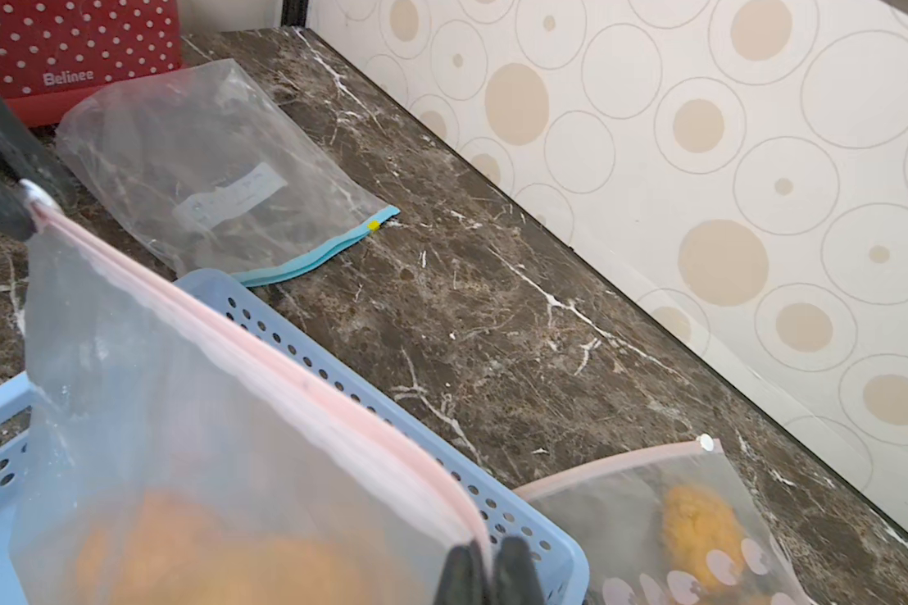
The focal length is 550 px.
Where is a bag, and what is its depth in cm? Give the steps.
Location: (181, 146)
Opposite edges: (113, 84), (313, 267)
Size in the image = √((313 − 113)² + (267 − 84)²) = 271 px
True size ≈ 26.7 cm
Depth = focal length × true size ÷ size in the image = 550 × 26.7 ÷ 271 = 54.2 cm
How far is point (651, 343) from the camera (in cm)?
67.2
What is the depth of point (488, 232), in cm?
70.6
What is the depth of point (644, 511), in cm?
45.4
